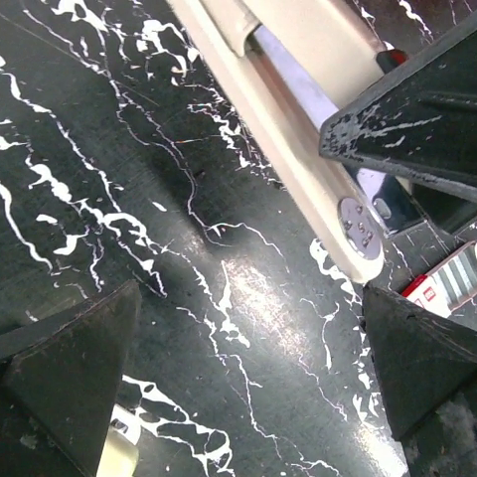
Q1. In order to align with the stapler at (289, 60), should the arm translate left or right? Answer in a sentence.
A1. Horizontally, the stapler at (289, 60) is offset from the gripper to the right.

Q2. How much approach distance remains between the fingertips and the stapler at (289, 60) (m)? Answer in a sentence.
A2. The forward distance from the fingertips along the tool axis to the stapler at (289, 60) is 0.056 m.

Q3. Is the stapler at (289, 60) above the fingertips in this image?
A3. Yes.

